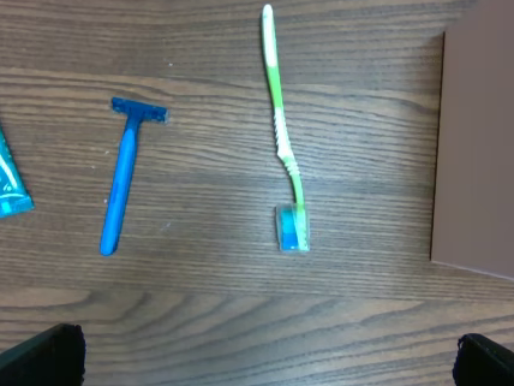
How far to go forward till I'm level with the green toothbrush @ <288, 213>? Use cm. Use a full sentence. Along where the gripper points, the separation between its tips and the green toothbrush @ <288, 213> is 18.6cm.
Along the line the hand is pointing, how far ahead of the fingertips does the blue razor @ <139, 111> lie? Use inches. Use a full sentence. Along where the gripper points, the separation between its tips and the blue razor @ <139, 111> is 8.3in.
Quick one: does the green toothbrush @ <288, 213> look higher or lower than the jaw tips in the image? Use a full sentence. In the image, the green toothbrush @ <288, 213> appears higher than the jaw tips.
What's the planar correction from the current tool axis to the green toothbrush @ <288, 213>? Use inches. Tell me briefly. Move the gripper 0.6in right and 2.2in down.
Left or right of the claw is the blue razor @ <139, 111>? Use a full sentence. Horizontally, the blue razor @ <139, 111> is offset from the gripper to the left.
